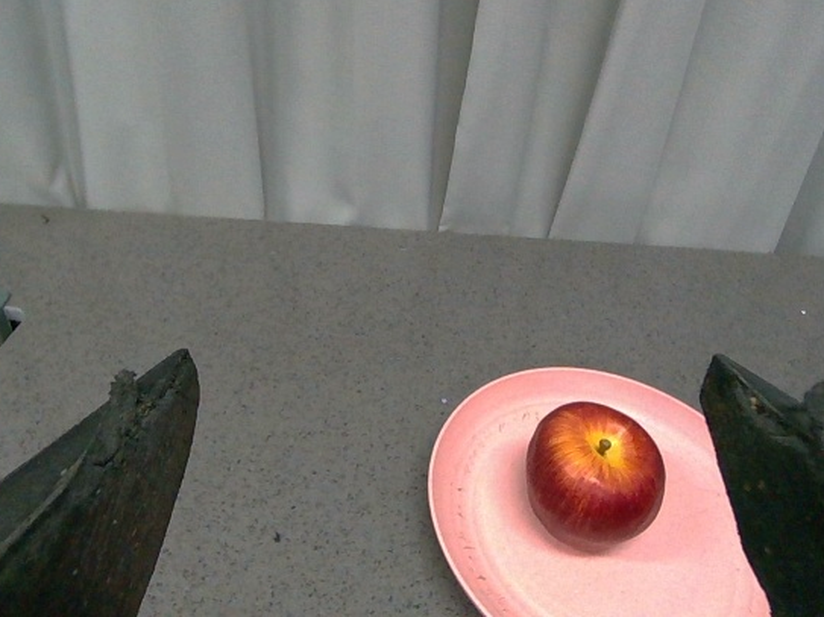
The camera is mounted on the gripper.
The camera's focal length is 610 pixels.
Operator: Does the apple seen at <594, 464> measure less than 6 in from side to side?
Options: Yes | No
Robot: Yes
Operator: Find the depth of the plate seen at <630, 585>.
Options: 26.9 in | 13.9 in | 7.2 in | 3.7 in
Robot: 13.9 in
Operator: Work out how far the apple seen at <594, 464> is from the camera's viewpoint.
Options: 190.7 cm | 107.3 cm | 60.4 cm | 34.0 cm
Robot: 34.0 cm
